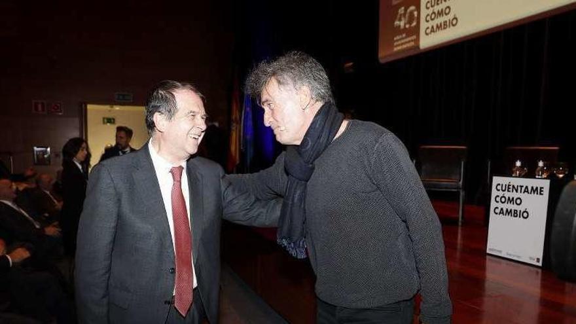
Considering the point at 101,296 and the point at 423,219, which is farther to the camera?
the point at 101,296

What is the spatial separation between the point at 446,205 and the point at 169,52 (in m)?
6.95

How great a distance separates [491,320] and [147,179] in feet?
6.07

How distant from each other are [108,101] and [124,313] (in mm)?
8633

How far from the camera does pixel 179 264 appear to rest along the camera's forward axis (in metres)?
1.57

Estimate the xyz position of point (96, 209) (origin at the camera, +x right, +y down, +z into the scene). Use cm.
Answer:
(-68, 17, 146)

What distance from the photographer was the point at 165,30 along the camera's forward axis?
9.62 meters

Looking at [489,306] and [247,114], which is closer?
[489,306]

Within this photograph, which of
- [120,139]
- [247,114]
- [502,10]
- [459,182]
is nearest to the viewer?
[502,10]

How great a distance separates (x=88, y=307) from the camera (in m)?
1.49

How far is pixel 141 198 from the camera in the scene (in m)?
1.53

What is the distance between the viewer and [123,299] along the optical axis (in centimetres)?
152

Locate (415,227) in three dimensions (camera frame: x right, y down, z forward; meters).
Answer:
(0.39, 0.20, 1.25)

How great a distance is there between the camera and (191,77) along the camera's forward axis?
32.3 feet

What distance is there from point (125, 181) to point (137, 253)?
27 centimetres

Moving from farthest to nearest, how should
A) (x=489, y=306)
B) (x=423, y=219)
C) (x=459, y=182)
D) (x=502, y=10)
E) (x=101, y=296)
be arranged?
(x=459, y=182)
(x=502, y=10)
(x=489, y=306)
(x=101, y=296)
(x=423, y=219)

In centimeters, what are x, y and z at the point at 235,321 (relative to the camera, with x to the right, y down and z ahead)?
(-44, 134, 347)

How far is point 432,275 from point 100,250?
3.68 feet

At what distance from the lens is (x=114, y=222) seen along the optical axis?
147cm

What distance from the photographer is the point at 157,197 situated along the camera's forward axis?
5.08 feet

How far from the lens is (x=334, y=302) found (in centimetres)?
141

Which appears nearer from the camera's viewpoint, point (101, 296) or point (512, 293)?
point (101, 296)

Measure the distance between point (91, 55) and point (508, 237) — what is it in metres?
8.89
